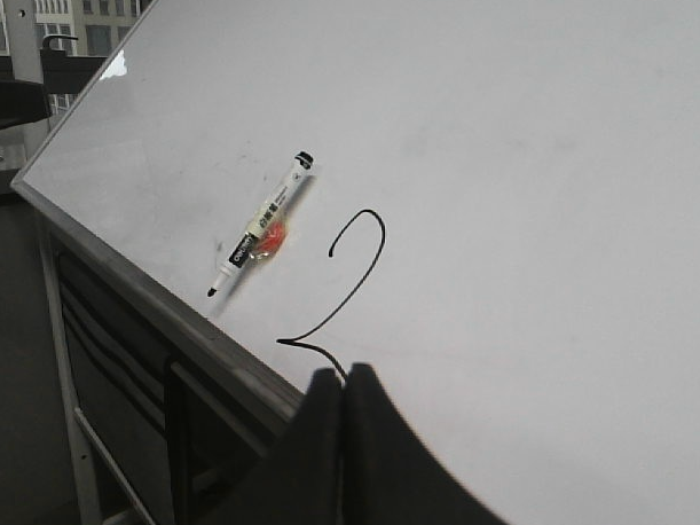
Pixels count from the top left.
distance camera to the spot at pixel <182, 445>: 0.643 m
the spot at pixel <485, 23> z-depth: 0.434 m
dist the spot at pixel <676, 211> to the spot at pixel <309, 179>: 0.271 m
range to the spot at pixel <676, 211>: 0.286 m
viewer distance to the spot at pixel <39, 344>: 1.021 m
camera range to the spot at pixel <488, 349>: 0.308 m
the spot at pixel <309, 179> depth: 0.466 m
